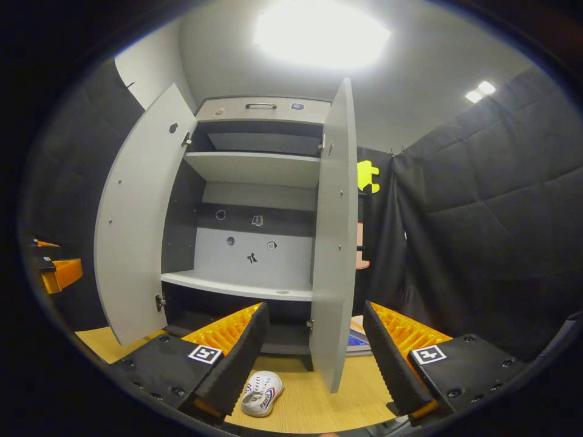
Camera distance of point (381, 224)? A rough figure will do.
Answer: ~114 cm
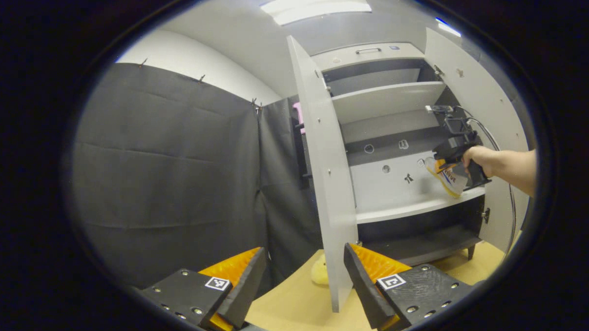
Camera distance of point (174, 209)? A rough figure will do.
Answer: ~56 cm
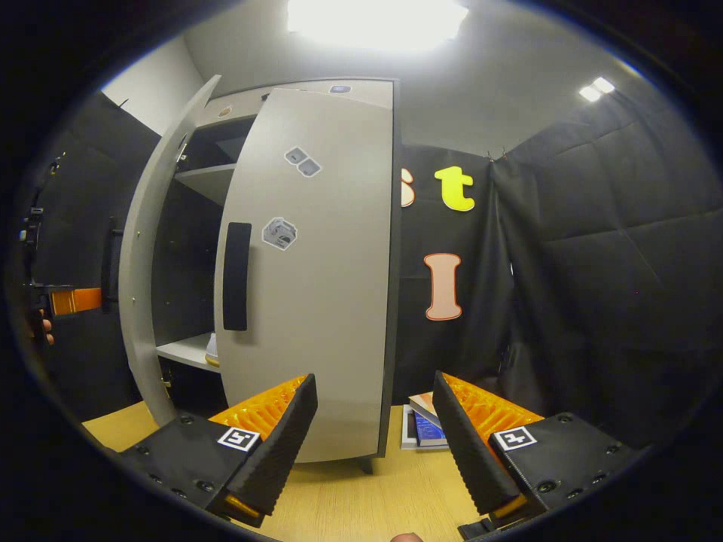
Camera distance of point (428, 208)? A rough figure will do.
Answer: ~101 cm
